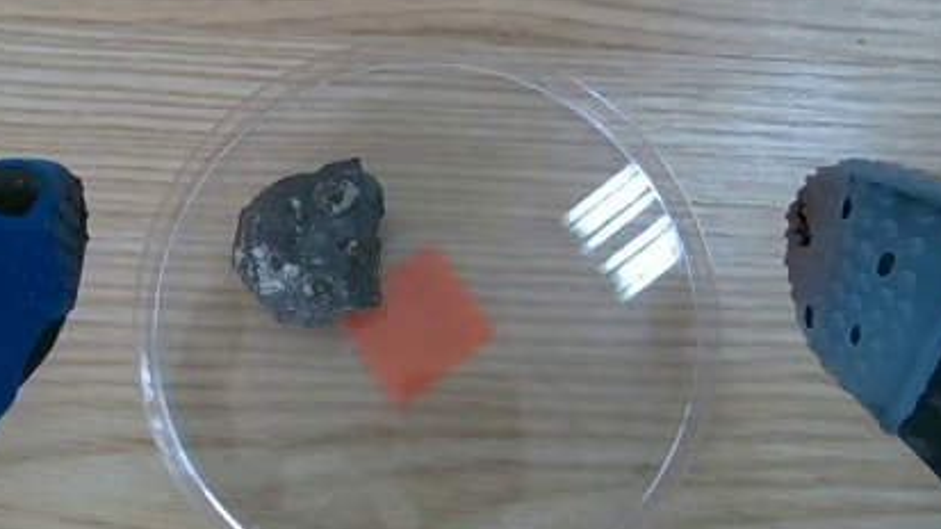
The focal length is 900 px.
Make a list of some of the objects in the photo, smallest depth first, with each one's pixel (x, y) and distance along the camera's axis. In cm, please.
1. dark gray rock: [306, 247]; 15.5 cm
2. orange paper square: [427, 324]; 15.6 cm

